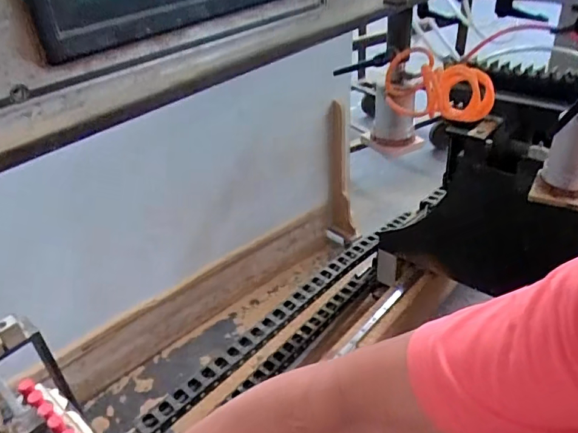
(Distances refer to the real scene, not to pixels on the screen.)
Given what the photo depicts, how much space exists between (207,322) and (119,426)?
0.46 metres

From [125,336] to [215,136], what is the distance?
29.56 inches

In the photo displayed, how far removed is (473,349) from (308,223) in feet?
5.75

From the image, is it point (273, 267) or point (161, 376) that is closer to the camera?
point (161, 376)

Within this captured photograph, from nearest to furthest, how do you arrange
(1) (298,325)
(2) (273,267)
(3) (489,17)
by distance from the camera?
(3) (489,17), (1) (298,325), (2) (273,267)

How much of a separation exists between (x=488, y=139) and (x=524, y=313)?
47.76 inches

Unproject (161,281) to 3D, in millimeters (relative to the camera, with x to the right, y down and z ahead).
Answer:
(-482, 245, 1819)

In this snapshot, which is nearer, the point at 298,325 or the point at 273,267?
the point at 298,325

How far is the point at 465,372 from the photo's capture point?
0.29 meters

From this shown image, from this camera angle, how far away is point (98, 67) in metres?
0.24

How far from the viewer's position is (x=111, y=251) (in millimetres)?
1509

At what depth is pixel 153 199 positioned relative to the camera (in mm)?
1383

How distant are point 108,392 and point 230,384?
15.99 inches

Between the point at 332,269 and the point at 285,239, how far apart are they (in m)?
0.42

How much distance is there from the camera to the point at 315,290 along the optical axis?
1520 millimetres

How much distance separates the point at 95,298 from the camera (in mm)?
1664

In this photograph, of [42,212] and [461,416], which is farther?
[42,212]

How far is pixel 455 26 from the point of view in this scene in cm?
103.9

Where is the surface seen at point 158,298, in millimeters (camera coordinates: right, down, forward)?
(-443, 280, 1635)

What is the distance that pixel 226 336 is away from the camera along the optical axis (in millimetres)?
1775

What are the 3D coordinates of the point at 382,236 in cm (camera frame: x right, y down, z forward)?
(33.3, 7.0, 171.6)

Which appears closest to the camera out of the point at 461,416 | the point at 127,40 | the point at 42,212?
the point at 127,40

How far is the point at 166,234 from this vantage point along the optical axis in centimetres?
160.2
